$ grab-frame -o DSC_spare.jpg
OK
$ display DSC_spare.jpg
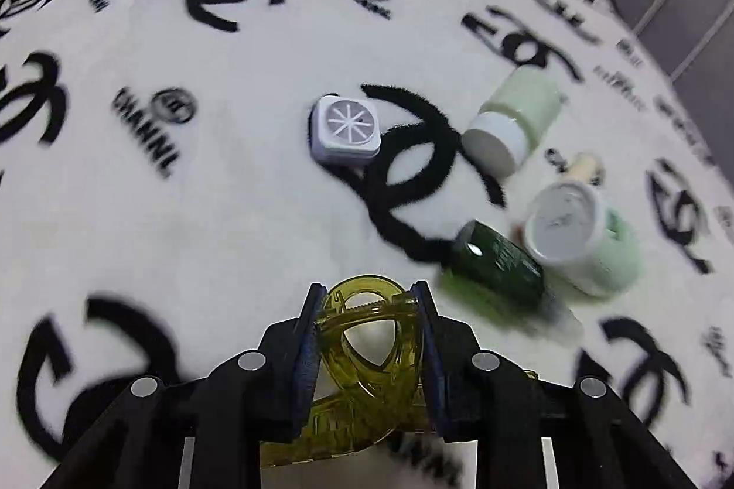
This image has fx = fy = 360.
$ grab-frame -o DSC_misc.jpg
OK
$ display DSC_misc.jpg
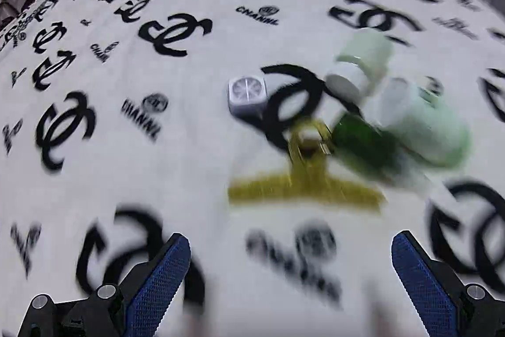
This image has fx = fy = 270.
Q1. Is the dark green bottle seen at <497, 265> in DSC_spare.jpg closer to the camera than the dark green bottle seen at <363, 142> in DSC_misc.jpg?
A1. Yes.

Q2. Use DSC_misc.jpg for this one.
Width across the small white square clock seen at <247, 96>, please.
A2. 32 millimeters.

